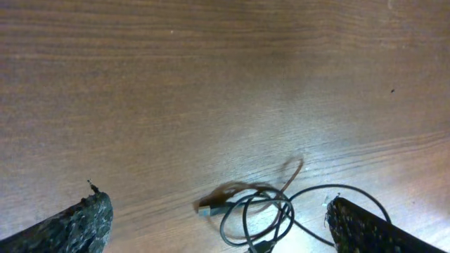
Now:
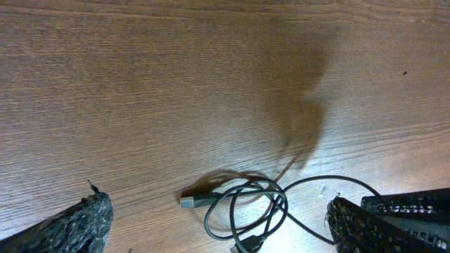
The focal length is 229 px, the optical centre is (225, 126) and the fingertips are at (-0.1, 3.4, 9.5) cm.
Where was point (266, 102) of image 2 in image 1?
[270, 121]
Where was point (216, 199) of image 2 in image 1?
[230, 208]
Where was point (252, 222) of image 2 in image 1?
[262, 230]
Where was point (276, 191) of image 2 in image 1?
[283, 200]
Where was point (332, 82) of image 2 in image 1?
[328, 102]
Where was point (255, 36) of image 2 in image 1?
[259, 67]
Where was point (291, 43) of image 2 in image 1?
[290, 71]
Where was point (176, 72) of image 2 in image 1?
[195, 99]
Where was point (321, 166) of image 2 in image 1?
[323, 177]
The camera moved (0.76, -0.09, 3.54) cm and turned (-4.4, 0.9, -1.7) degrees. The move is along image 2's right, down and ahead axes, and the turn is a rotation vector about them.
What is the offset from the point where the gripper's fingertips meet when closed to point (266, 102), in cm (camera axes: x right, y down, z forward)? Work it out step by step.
Match in image 1: (270, 121)
Lens distortion: small
Corrected for the turn = (270, 121) rotated by (4.4, -0.9, 1.7) degrees = (267, 105)
Disparity in y = 105 - 102 = 3 px, too small to triangulate
Estimated depth ≈ 22.4 cm
Right of the camera = (x - centre x) × depth / focal length = (266 - 225) × 22.4 / 229 = 4.0 cm
Down from the camera = (y - centre y) × depth / focal length = (102 - 126) × 22.4 / 229 = -2.3 cm
Offset = (right, down, depth) - fingertips = (4.0, -2.3, 22.4) - (-0.1, 3.4, 9.5) = (4.1, -5.7, 12.9) cm
Would the fingertips close on that exact spot? no
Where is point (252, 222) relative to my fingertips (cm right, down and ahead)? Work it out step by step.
Match in image 1: (262, 230)
Lens distortion: small
Corrected for the turn = (262, 230) rotated by (4.4, -0.9, 1.7) degrees = (254, 210)
Disparity in y = 210 - 222 = -12 px
Pixels from centre = 210 - 126 = 84 px
Depth = (focal length × move down - pixels from centre × move ahead) / disparity = (229 × (-0.09) - 84 × 3.54) / (-12) = (-20.61 - 297.36) / (-12) = -317.97 / (-12) = 26.5 cm
Right of the camera = (x - centre x) × depth / focal length = (252 - 225) × 26.5 / 229 = 3.1 cm
Down from the camera = (y - centre y) × depth / focal length = (222 - 126) × 26.5 / 229 = 11.1 cm
Offset = (right, down, depth) - fingertips = (3.1, 11.1, 26.5) - (-0.1, 3.4, 9.5) = (3.2, 7.7, 17.0) cm
Would the fingertips close on that exact spot? no
